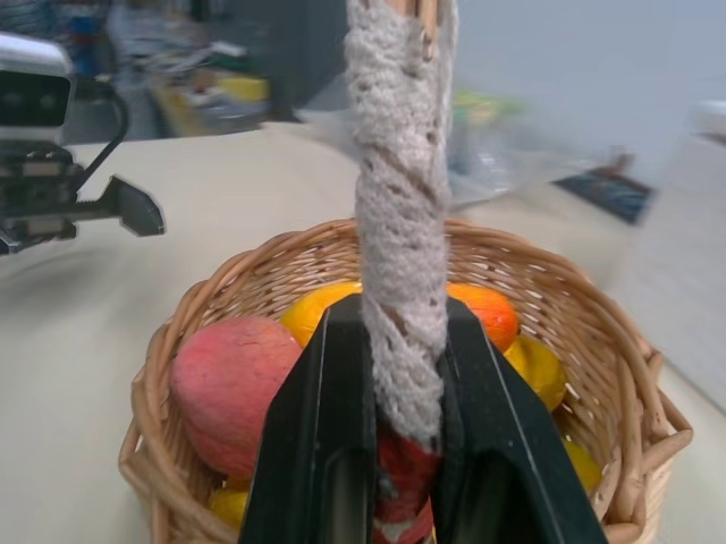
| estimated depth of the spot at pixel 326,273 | 30.1 cm |
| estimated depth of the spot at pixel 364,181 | 6.4 cm |
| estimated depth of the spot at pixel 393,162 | 6.2 cm |
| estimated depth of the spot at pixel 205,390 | 17.8 cm |
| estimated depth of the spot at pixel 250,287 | 25.5 cm |
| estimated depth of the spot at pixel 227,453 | 17.8 cm |
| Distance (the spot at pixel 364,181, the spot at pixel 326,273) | 23.9 cm |
